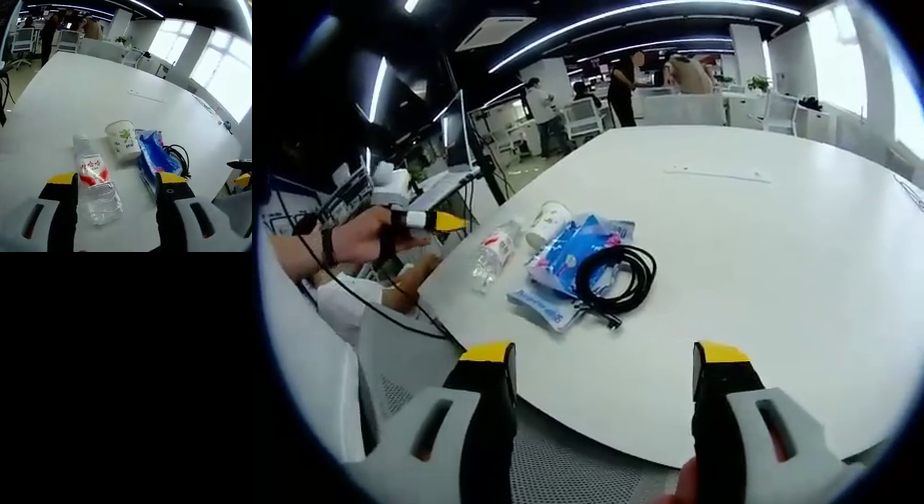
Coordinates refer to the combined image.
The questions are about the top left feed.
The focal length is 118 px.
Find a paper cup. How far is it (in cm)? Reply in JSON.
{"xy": [123, 139], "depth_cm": 24.8}
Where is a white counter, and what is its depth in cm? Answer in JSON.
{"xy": [74, 95], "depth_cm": 39.6}
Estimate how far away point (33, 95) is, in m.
0.317
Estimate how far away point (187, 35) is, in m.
2.357
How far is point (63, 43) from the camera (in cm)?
191.1
